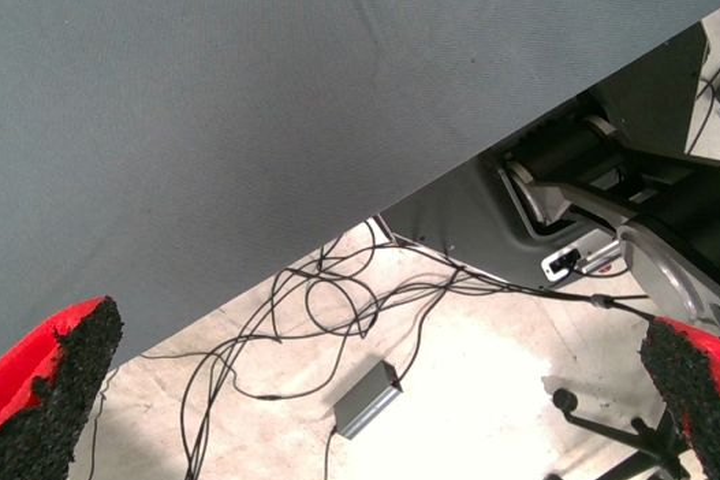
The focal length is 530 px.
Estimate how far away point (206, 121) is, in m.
0.23
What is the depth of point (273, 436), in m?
1.53
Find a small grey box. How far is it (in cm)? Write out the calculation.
Position in the image: (366, 400)
Edges: (333, 432), (396, 369)
Size in pixels = √((396 - 333)² + (432 - 369)²) = 89 px
Physical size ≈ 25.2 cm
Depth = focal length · physical size / size in pixels = 530 · 25.2 / 89 = 150.1 cm
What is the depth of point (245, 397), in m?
1.46
